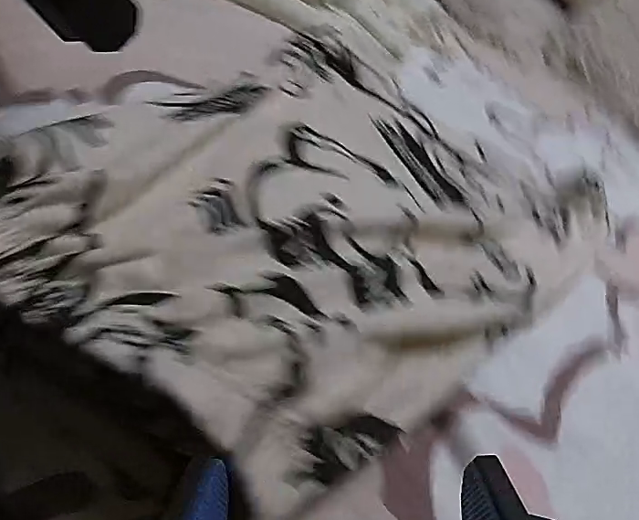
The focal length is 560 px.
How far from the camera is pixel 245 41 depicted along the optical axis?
36.4 centimetres

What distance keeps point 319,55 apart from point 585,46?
0.70m

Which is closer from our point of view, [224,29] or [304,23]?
[224,29]

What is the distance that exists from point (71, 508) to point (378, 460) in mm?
96

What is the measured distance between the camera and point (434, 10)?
0.70 meters

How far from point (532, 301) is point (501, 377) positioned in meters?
0.07

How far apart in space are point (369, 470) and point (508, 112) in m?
0.47

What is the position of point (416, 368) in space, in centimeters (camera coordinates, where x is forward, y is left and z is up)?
(20.9, -3.7, -4.1)

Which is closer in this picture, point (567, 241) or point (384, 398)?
point (384, 398)

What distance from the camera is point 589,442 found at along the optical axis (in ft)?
0.76

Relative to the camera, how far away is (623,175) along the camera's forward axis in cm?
58.4

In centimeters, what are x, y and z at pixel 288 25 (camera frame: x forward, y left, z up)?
(42.6, 2.6, 18.9)

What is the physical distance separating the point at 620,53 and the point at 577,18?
10.0 centimetres

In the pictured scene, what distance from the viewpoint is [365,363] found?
19.7cm

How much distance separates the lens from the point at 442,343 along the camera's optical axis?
227 mm

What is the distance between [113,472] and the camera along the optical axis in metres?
0.14

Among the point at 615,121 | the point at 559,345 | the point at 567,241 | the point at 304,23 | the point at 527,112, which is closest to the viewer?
the point at 559,345

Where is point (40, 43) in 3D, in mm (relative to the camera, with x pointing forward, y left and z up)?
(256, 147, 117)

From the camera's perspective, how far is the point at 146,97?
0.26 metres

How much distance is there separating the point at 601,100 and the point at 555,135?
1.296ft

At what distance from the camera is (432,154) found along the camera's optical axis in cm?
35.9

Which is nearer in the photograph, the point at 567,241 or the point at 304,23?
the point at 567,241

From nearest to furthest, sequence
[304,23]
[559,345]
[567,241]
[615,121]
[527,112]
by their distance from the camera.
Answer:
[559,345]
[567,241]
[304,23]
[527,112]
[615,121]
